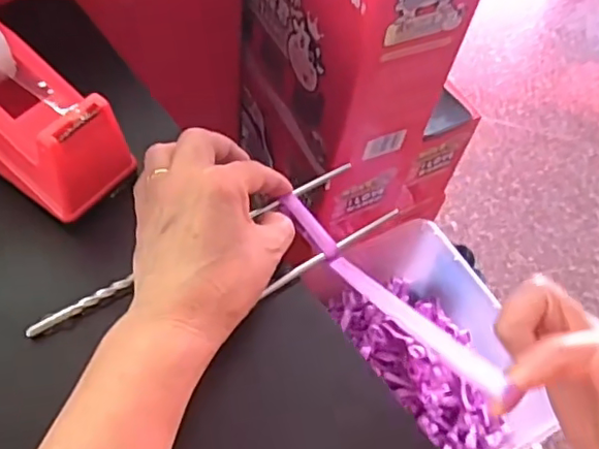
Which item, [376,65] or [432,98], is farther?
[432,98]

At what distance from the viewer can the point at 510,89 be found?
1.706 m

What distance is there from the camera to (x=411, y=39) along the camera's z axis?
0.500 m

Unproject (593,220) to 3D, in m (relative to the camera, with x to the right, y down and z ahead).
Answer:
(0.679, -0.010, 1.463)

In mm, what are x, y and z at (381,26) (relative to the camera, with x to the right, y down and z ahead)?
(62, -151, 473)

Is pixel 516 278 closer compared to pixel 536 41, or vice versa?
pixel 516 278

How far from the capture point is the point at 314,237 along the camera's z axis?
0.380 meters

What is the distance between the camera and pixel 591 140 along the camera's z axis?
5.357 ft

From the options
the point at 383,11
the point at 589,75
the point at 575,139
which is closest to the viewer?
the point at 383,11

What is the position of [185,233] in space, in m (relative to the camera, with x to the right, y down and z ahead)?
(-0.059, 0.005, 0.316)

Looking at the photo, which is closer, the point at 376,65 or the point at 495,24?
the point at 376,65

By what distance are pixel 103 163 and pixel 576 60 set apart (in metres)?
1.787

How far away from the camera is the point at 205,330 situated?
0.295 meters

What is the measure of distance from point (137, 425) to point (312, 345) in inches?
5.12

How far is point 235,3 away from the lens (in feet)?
2.126

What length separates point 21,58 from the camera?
36.3cm

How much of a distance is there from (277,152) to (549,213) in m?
0.957

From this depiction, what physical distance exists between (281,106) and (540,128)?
45.93 inches

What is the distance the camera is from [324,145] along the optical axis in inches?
23.66

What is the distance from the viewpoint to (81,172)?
34.9 cm

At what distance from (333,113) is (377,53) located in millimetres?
79

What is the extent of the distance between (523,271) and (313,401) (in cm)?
110.4

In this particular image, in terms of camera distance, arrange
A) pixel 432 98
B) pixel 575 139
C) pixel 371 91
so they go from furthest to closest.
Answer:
pixel 575 139
pixel 432 98
pixel 371 91
